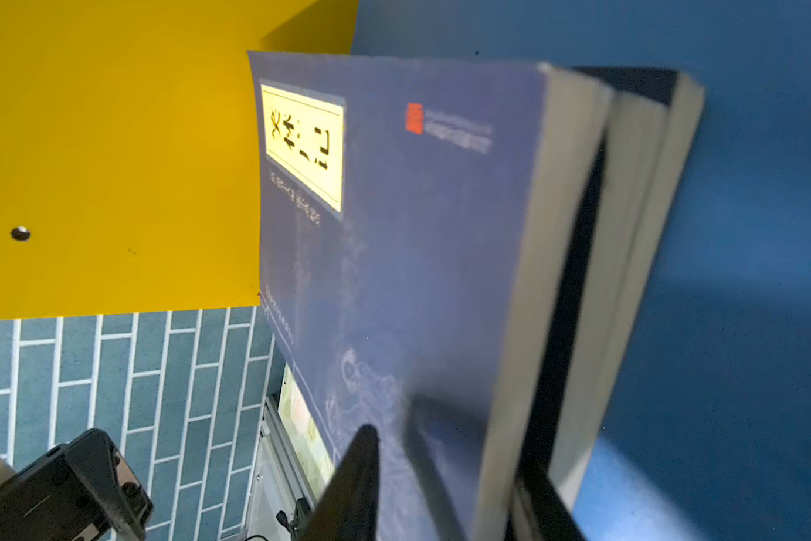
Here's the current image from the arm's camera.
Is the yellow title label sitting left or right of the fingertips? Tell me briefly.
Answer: For the yellow title label, it's left.
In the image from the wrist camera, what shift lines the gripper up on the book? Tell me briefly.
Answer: 7 mm right and 60 mm up should do it.
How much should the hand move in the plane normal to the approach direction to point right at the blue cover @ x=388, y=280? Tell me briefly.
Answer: You'd move 9 mm left and 31 mm up.
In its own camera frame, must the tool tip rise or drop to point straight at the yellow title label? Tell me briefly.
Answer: Looks like up.
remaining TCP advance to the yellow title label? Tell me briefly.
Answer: Looks like 85 mm.
